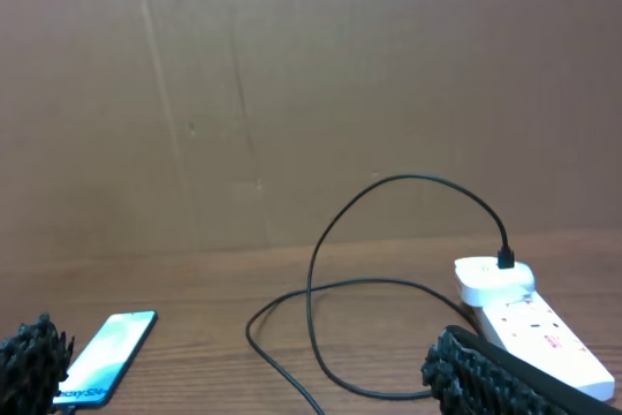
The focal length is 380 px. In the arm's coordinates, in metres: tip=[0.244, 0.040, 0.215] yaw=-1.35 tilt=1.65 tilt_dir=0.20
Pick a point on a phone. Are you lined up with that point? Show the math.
Phone: pixel (97, 369)
Where the gripper would land if lowered straight down: below the image
Error right in the image ~ -0.233 m
Error up in the image ~ 0.267 m
Image right, in the arm's axes = (cos(yaw), sin(yaw)) = (cos(-1.35), sin(-1.35)) = (0.219, -0.976)
Image up, in the arm's axes = (-sin(yaw), cos(yaw)) = (0.976, 0.219)
Move = error right * image right + error up * image up = -0.233 * (0.219, -0.976) + 0.267 * (0.976, 0.219) = (0.210, 0.286) m
Goal = tip + move = (0.244, 0.040) + (0.210, 0.286) = (0.454, 0.326) m
Length of the move = sqrt(0.210**2 + 0.286**2) = 0.355 m
Lined up (within 0.02 m)? 0.355 >= 0.02, so no
